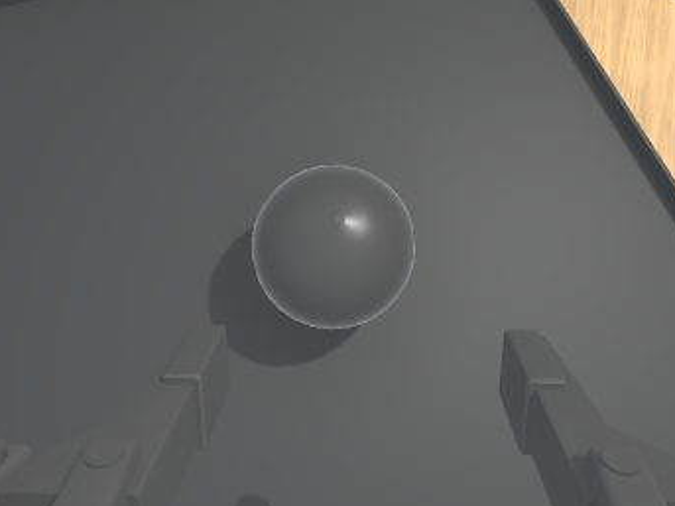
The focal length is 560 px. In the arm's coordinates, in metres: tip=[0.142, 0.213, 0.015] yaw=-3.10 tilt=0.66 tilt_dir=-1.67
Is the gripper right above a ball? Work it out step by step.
Ball: pixel (333, 247)
Spot straight below the gripper: (331, 387)
Gap right in the image ≈ -0.003 m
Gap up in the image ≈ 0.037 m
Image right, in the arm's axes = (cos(yaw), sin(yaw)) = (cos(-3.10), sin(-3.10)) = (-0.999, -0.042)
Image up, in the arm's axes = (-sin(yaw), cos(yaw)) = (0.042, -0.999)
Move = gap right × image right + gap up × image up = -0.003 × (-0.999, -0.042) + 0.037 × (0.042, -0.999) = (0.005, -0.037) m
New position = tip + move = (0.142, 0.213) + (0.005, -0.037) = (0.147, 0.176) m
Distance to move = √(0.005² + (-0.037)²) = 0.037 m
Lined up (within 0.02 m)? 0.037 ≥ 0.02, so no
